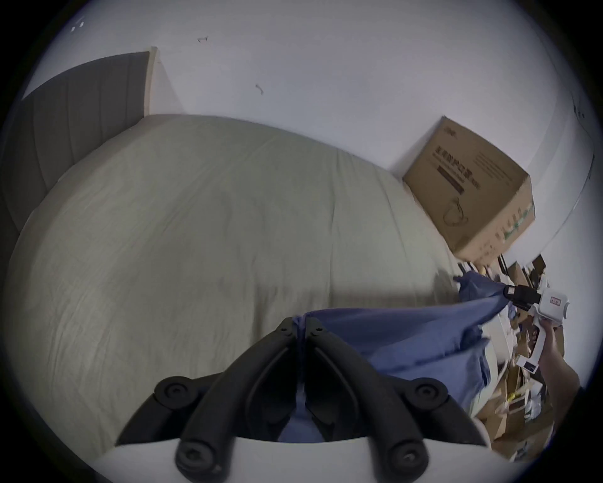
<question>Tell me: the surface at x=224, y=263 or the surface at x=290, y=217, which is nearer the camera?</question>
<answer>The surface at x=224, y=263</answer>
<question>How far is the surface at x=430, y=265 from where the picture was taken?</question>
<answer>43 centimeters</answer>
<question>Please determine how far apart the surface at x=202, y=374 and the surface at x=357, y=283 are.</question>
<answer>27 centimeters</answer>
